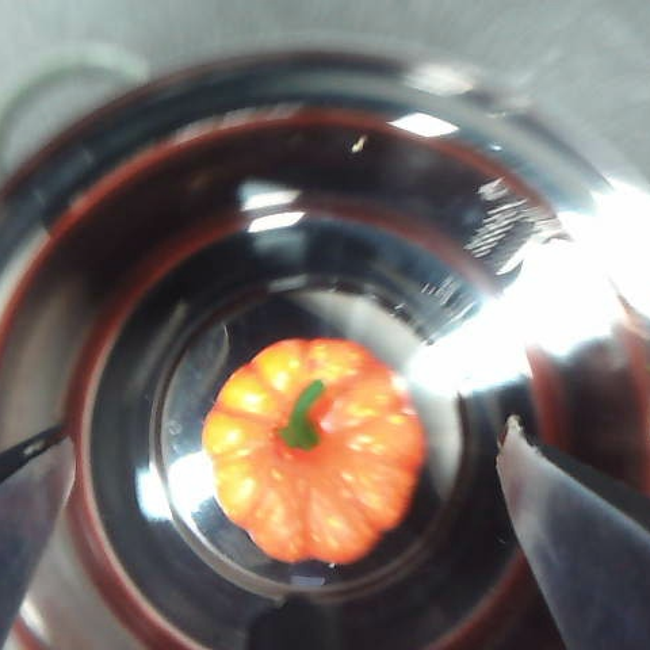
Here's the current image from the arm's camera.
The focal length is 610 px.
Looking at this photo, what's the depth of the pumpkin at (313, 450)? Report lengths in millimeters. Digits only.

194

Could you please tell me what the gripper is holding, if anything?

Nothing; the jaws are open.

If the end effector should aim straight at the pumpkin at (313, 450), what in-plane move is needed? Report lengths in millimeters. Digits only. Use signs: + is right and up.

8, -35

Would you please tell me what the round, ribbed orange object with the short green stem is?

It is a small toy or decorative pumpkin.

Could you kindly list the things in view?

A pumpkin, a shiny round bowl-like container, two gripper jaws and a grey surface.

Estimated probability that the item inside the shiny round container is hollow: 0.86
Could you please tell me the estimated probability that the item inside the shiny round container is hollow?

0.86

